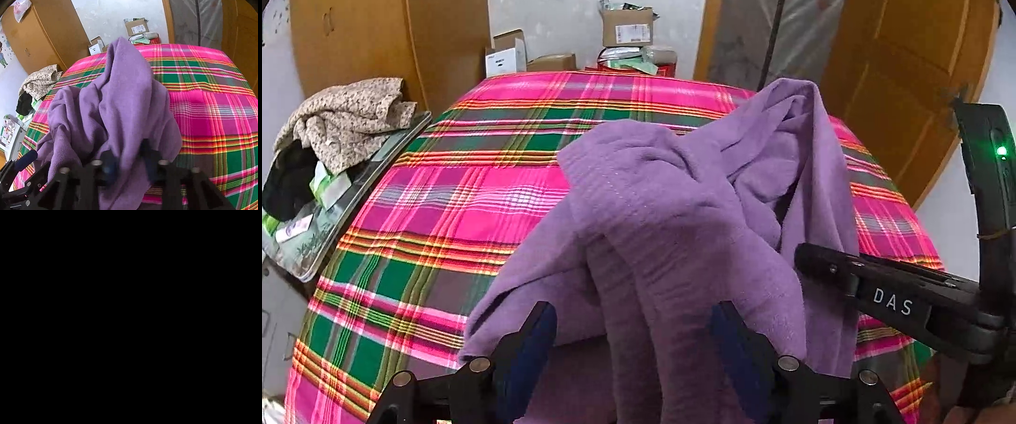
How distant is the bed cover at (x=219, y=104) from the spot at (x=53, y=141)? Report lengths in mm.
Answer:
It comes to 338 millimeters.
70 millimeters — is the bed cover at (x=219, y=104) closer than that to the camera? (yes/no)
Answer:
no
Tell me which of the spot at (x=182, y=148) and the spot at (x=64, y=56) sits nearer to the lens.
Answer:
The spot at (x=182, y=148) is nearer.
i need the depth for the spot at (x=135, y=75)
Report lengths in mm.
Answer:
Its depth is about 100 millimeters.
